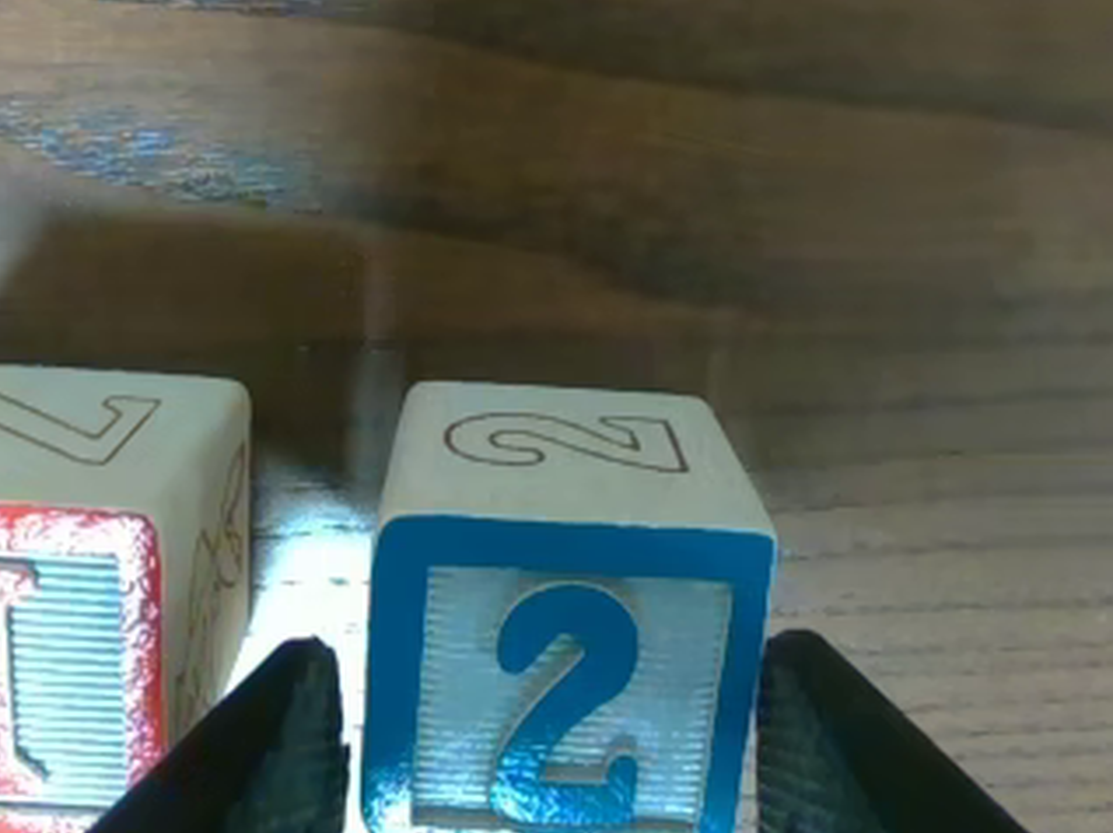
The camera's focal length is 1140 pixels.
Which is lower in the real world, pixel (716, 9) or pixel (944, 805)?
pixel (716, 9)

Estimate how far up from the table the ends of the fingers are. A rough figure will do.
approximately 2 cm

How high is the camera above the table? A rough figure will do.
approximately 11 cm

